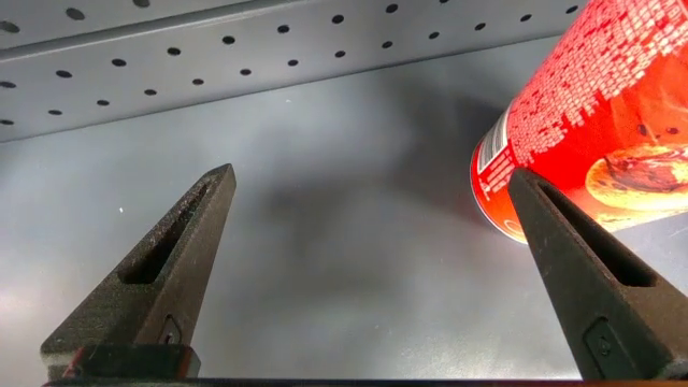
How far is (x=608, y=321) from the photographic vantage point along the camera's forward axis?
75mm

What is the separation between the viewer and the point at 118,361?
0.061m

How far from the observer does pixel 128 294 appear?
7.3 centimetres

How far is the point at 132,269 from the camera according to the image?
80 mm

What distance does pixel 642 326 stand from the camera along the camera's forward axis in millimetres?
67

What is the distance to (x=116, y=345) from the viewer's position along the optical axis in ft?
0.206
